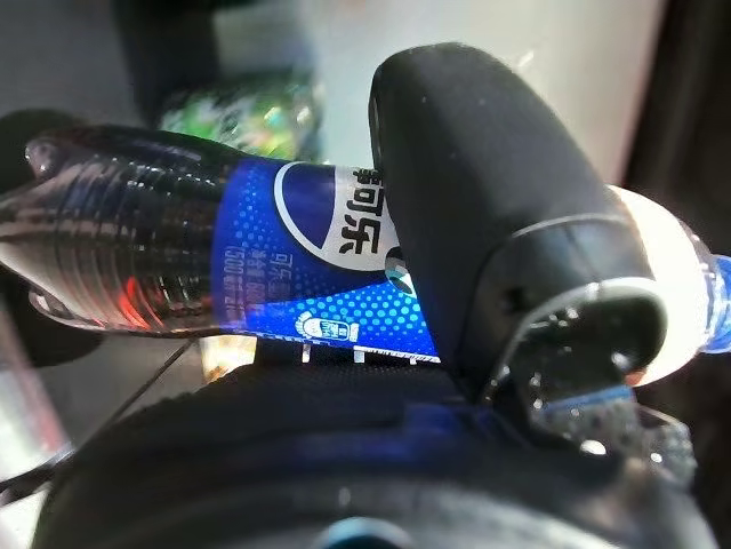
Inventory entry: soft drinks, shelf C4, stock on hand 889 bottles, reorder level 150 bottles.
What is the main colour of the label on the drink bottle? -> The label is mainly blue.
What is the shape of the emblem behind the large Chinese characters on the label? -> Round, like a circle
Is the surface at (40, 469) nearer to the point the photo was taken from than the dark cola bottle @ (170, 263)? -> Nope
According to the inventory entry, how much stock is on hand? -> The stock on hand is 889 bottles.
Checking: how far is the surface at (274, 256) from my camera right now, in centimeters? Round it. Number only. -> 8
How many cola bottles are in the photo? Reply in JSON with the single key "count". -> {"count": 1}
